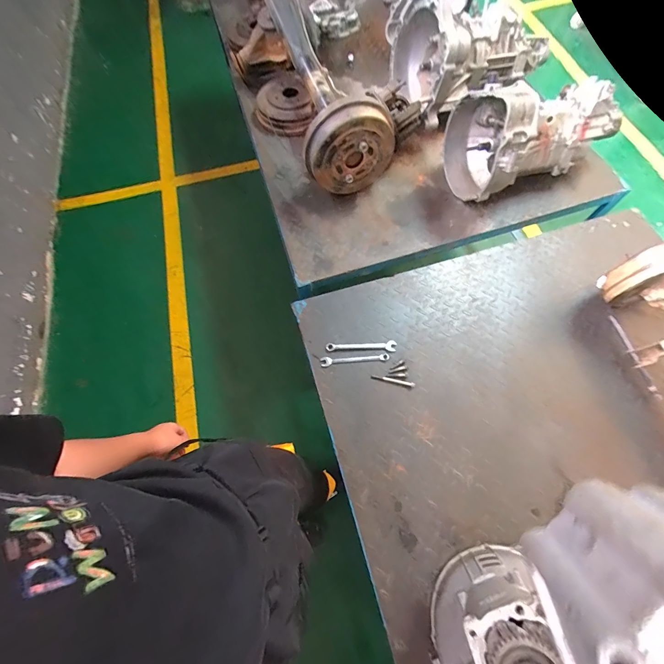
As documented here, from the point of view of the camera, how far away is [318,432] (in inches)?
54.73

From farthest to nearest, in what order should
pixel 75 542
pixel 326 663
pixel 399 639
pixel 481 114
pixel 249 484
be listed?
1. pixel 326 663
2. pixel 481 114
3. pixel 399 639
4. pixel 249 484
5. pixel 75 542

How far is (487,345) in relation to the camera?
0.832 m

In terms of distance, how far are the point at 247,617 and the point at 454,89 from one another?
138.0 centimetres

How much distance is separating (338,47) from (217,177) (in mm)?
980

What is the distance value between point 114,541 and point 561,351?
95.5 cm

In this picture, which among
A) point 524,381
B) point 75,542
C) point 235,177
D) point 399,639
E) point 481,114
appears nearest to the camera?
point 75,542

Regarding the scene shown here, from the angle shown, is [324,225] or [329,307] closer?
[329,307]

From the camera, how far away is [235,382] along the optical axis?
1602mm

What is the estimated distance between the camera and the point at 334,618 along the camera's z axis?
1.156 metres

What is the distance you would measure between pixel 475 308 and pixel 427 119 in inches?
25.45

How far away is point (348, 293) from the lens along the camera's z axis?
2.930 ft

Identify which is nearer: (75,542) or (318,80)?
(75,542)

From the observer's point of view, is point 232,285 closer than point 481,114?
No

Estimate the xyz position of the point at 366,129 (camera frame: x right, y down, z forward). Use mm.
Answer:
(88, -523, 819)

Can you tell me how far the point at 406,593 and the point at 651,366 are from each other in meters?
0.779

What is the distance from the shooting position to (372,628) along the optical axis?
113.5cm

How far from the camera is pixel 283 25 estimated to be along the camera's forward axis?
1047mm

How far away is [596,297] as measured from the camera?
33.91 inches

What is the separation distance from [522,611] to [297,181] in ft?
3.672

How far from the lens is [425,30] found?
1006 millimetres

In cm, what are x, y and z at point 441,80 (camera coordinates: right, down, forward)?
(31.9, -73.5, 92.4)

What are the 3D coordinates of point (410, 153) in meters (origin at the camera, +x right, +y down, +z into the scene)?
(0.269, -0.616, 1.090)
